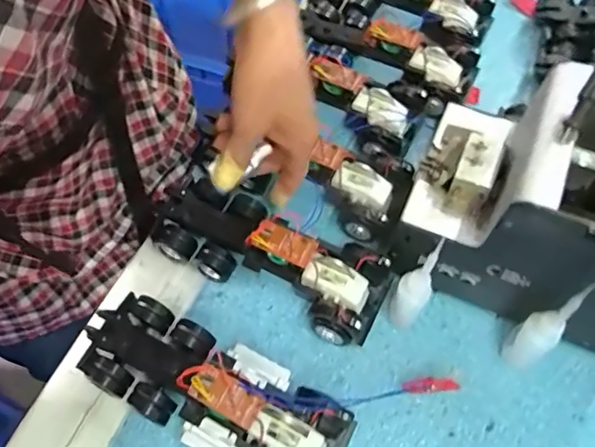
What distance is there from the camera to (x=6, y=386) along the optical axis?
1.053m

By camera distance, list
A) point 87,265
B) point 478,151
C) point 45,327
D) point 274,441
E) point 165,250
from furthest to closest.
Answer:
1. point 45,327
2. point 87,265
3. point 165,250
4. point 478,151
5. point 274,441

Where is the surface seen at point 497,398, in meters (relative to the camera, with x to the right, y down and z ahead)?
(0.144, 0.127, 0.391)

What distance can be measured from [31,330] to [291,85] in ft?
1.385

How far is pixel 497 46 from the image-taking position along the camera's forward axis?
58.9 centimetres

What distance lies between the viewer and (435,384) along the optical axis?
14.84 inches

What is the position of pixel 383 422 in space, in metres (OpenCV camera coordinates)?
(0.062, 0.143, 0.381)

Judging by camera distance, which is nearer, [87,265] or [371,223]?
[371,223]

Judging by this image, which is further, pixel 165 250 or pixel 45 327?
pixel 45 327

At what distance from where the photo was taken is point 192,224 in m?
0.425

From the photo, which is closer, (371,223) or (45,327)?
(371,223)

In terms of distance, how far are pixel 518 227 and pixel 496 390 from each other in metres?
0.139

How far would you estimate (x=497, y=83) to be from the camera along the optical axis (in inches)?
22.19

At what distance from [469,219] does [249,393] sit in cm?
19.3

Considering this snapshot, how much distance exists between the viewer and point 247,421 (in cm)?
32.9

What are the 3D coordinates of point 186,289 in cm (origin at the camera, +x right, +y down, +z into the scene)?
(-9.2, 5.5, 42.7)

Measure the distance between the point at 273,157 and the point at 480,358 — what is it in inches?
8.59

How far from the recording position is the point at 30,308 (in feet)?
1.734

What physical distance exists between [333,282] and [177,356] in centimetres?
12.8

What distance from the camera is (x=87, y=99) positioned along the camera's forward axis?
0.416m

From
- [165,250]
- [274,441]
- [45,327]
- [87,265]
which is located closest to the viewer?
[274,441]

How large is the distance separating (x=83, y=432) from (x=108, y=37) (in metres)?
0.303

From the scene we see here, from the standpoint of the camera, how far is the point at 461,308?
16.70 inches
